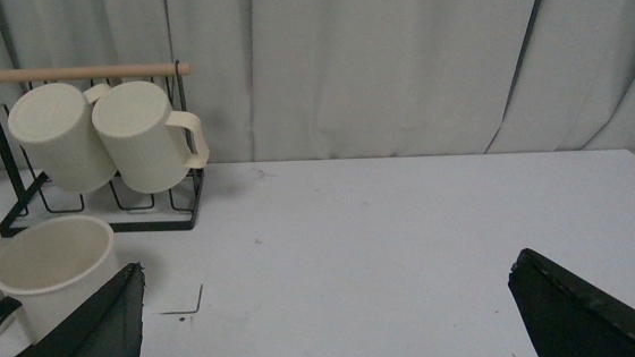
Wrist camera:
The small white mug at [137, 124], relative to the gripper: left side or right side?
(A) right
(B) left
B
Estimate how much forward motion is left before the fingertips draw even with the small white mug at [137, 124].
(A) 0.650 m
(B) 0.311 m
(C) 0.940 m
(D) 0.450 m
B
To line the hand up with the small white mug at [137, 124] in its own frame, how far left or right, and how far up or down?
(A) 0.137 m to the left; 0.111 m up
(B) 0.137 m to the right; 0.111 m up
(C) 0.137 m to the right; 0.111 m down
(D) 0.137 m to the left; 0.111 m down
D
